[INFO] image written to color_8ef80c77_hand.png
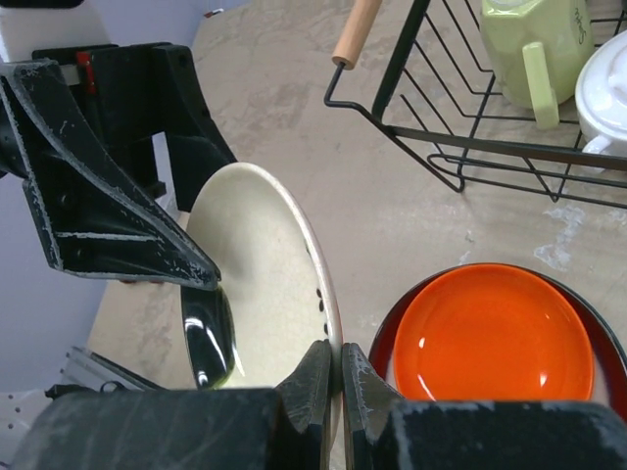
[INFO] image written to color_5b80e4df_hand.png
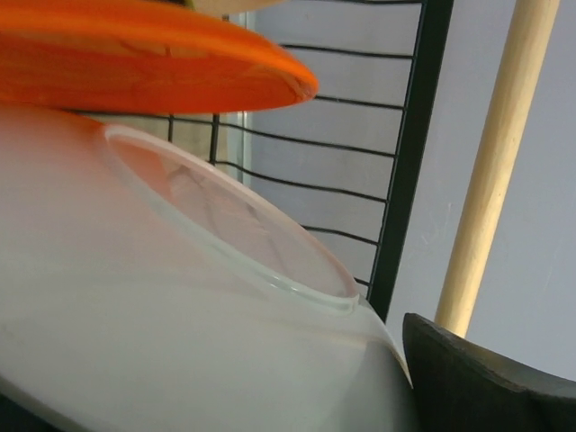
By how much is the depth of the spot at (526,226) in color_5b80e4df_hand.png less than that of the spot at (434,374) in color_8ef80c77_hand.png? 87 mm
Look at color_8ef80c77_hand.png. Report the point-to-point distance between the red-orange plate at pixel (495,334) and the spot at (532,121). 216 mm
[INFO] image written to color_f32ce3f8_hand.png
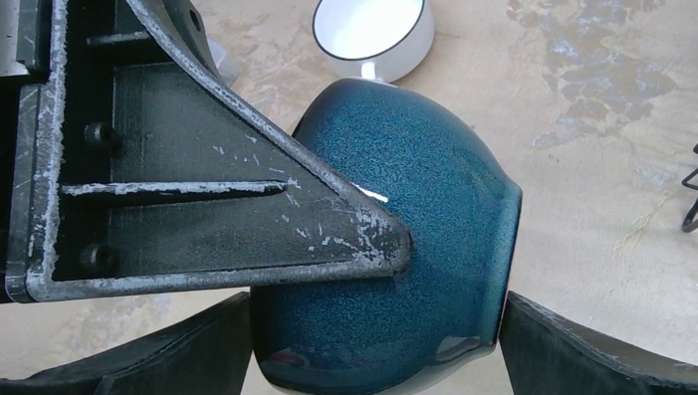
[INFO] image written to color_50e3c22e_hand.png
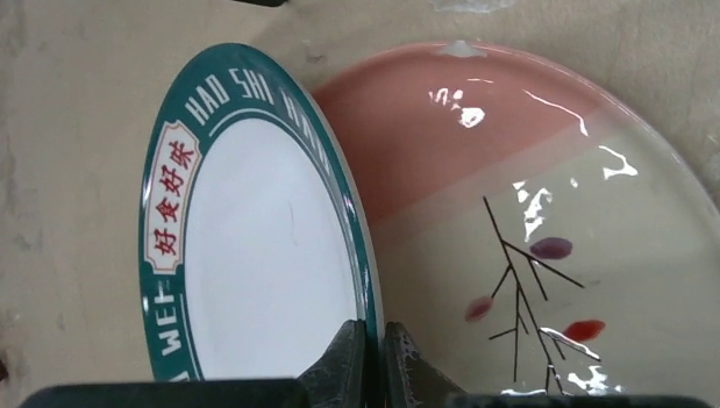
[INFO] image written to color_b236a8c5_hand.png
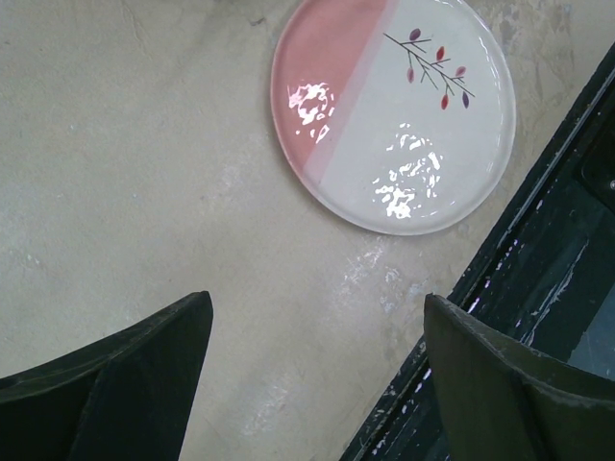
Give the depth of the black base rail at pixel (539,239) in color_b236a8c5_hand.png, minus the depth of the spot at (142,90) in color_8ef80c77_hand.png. 115 mm
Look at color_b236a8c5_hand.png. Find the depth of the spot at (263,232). 310 mm
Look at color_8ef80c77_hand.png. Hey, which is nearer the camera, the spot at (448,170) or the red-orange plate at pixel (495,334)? The red-orange plate at pixel (495,334)
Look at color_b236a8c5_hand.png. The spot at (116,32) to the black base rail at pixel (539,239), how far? 375 mm
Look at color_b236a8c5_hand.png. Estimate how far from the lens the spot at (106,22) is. 287 mm
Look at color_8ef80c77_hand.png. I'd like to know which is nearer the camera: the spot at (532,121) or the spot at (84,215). The spot at (84,215)
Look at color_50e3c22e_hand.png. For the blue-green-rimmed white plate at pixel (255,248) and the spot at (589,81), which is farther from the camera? The blue-green-rimmed white plate at pixel (255,248)
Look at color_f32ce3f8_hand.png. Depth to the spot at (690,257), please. 274 mm
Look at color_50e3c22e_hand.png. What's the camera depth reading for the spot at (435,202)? 177 mm
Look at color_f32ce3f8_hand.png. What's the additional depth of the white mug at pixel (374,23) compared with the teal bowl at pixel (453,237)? 300 mm
